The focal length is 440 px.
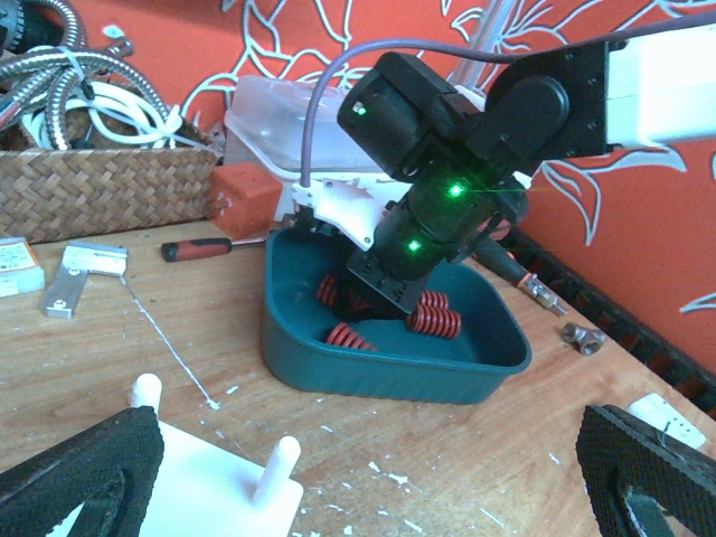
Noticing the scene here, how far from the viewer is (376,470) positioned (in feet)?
1.03

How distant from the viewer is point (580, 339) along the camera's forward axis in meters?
0.55

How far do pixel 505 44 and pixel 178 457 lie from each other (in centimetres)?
81.5

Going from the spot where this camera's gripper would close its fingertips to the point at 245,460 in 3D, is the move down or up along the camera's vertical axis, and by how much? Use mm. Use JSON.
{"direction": "down", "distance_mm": 83}

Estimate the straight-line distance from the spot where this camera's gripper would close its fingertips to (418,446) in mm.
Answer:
274

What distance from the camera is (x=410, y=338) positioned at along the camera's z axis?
1.464ft

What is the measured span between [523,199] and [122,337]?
0.31 metres

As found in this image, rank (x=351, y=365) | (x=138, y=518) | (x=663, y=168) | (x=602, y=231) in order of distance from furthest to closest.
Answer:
(x=602, y=231) > (x=663, y=168) > (x=351, y=365) > (x=138, y=518)

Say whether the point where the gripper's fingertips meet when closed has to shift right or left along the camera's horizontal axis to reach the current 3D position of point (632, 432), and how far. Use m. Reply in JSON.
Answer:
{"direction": "right", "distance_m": 0.046}

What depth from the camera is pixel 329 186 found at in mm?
365

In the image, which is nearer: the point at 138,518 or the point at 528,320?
the point at 138,518

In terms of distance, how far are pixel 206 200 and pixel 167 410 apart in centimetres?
23.3

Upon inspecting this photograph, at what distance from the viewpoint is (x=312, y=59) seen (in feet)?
2.09

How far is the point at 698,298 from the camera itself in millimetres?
610

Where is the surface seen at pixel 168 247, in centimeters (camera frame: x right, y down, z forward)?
(-18.3, -2.4, 40.3)

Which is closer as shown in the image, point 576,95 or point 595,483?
point 595,483

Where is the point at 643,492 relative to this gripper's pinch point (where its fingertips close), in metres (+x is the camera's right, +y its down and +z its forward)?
(0.047, 0.004, -0.022)

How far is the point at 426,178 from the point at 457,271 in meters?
0.20

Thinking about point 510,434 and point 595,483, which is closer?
point 595,483

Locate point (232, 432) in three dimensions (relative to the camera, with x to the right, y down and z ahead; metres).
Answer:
(-0.092, 0.109, 0.298)

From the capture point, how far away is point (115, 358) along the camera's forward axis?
31.1 centimetres

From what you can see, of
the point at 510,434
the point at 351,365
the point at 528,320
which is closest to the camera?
the point at 351,365

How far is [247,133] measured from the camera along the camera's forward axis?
1.697 feet

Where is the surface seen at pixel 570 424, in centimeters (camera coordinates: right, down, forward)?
(20.5, 15.1, 43.4)

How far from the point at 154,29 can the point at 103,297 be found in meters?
0.34

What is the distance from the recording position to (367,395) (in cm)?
35.9

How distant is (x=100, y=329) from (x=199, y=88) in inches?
14.73
